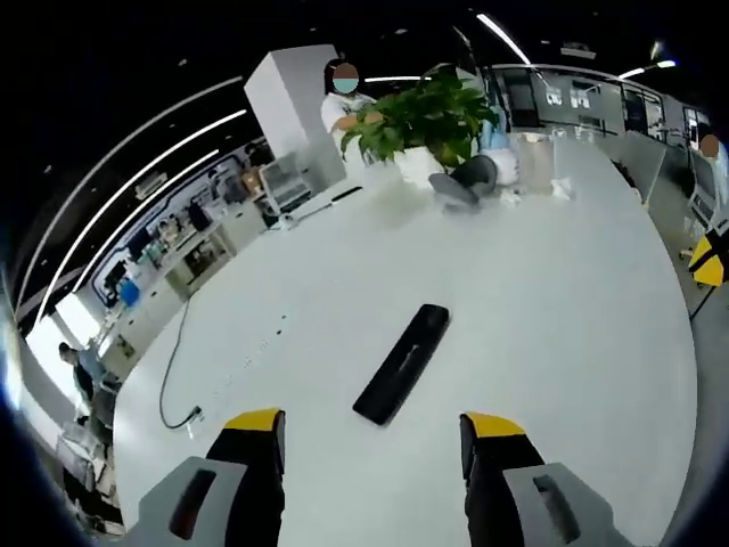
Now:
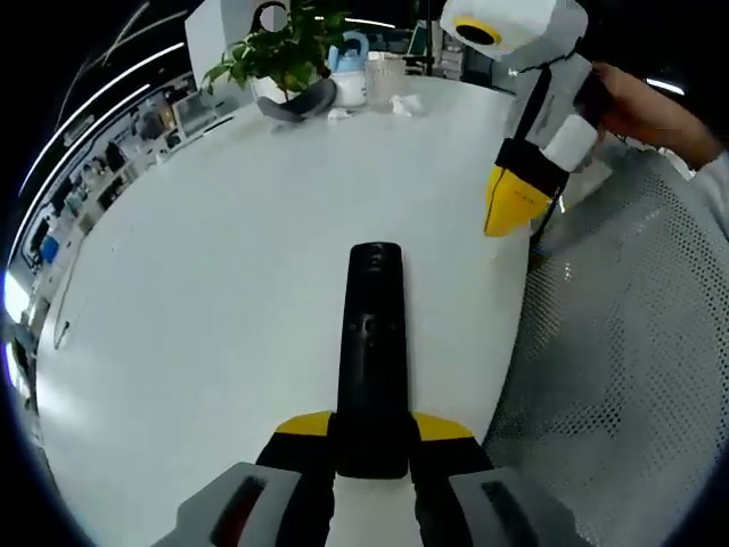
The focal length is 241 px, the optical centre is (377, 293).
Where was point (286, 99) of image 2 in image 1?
[448, 175]
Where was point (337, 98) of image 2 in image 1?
[497, 177]
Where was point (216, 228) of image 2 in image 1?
[500, 333]
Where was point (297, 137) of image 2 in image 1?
[494, 224]
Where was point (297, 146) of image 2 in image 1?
[507, 236]
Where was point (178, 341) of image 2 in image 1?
hidden
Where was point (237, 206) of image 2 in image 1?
[506, 308]
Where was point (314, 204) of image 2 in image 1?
[583, 309]
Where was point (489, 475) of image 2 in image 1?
on the gripper
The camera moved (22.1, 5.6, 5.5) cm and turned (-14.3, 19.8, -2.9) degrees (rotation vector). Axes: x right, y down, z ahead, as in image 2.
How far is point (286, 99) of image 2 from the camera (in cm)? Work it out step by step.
Match in image 1: (448, 175)
Lens distortion: too large to triangulate
Depth by eye ≈ 39.5 cm
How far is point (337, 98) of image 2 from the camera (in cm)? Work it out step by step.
Match in image 1: (497, 177)
Lens distortion: too large to triangulate
Depth by eye ≈ 39.8 cm
